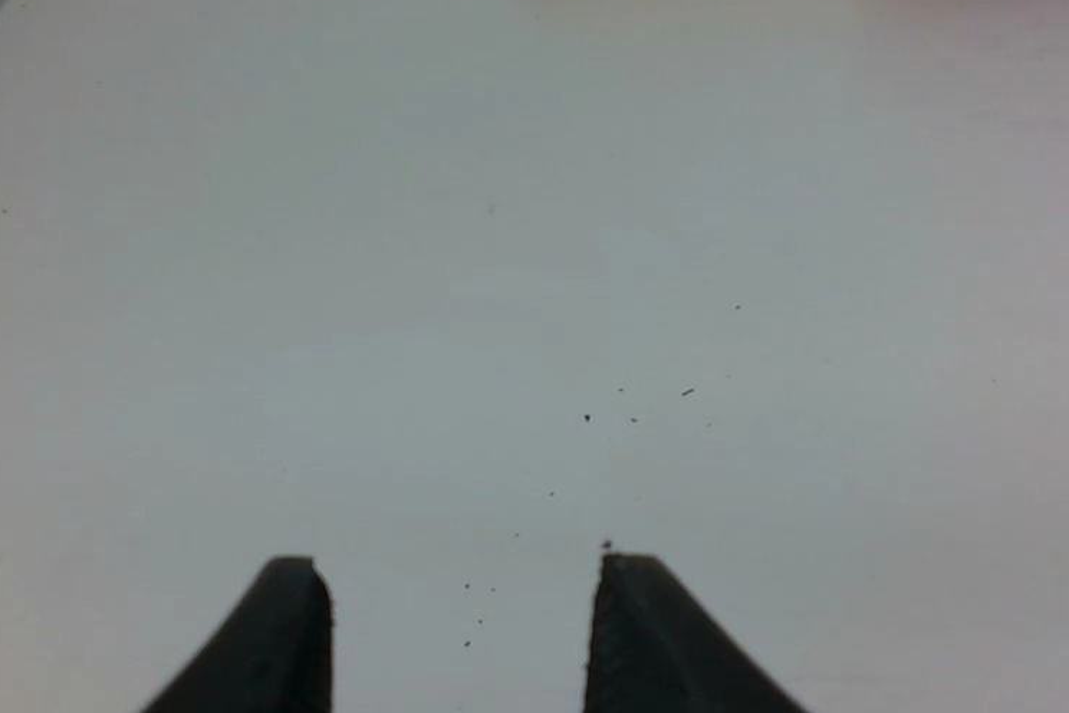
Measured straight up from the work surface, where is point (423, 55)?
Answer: 0.0 centimeters
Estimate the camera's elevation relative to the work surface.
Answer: 23.3 centimeters
